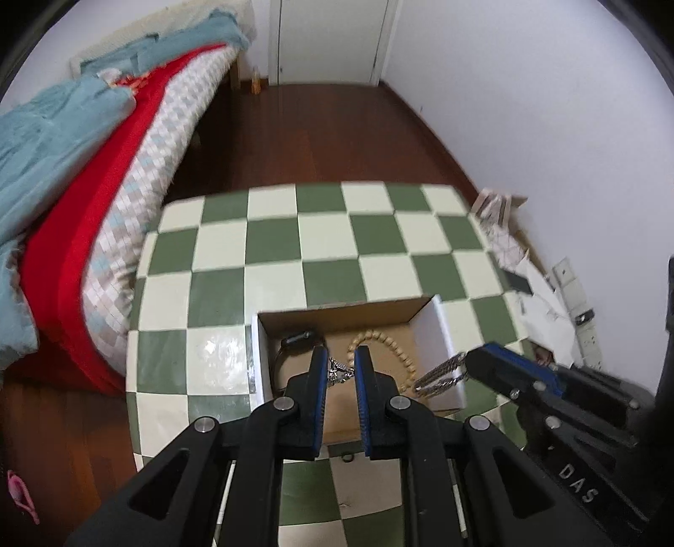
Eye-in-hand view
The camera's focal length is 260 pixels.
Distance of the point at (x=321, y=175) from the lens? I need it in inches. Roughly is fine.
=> 42 in
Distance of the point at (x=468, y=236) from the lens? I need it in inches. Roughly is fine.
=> 16 in
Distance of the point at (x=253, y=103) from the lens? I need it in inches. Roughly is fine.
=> 55 in
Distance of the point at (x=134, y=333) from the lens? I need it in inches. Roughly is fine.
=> 10 in
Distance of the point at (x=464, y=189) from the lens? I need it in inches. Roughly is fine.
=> 46 in
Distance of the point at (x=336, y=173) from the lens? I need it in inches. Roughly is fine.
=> 43 in
